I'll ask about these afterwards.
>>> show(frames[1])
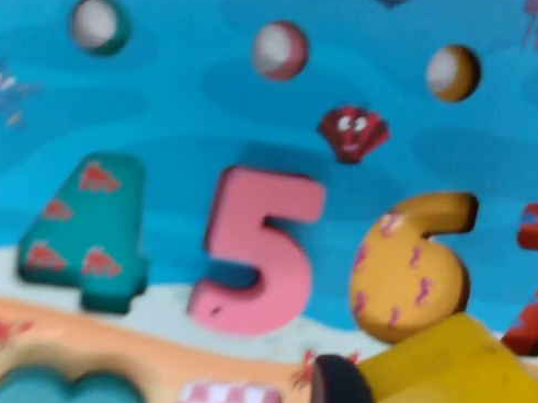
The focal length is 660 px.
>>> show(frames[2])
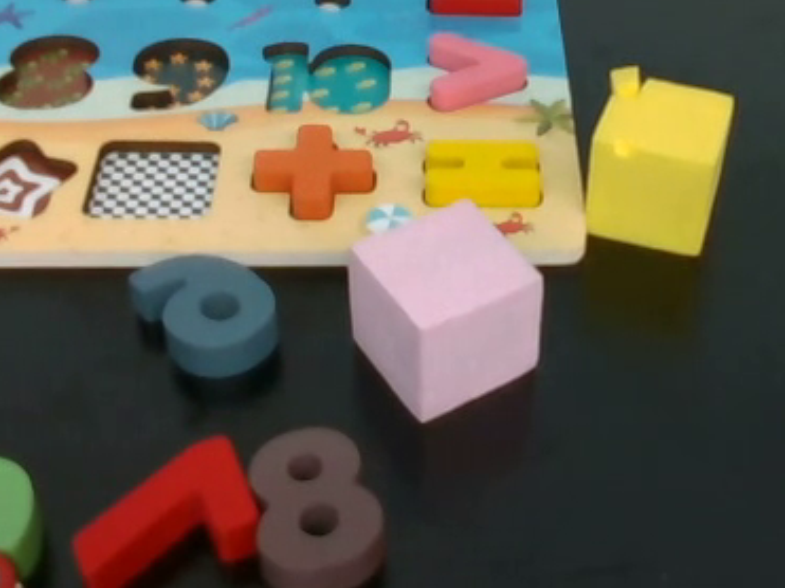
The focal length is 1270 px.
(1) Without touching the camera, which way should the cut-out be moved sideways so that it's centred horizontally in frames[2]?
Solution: right
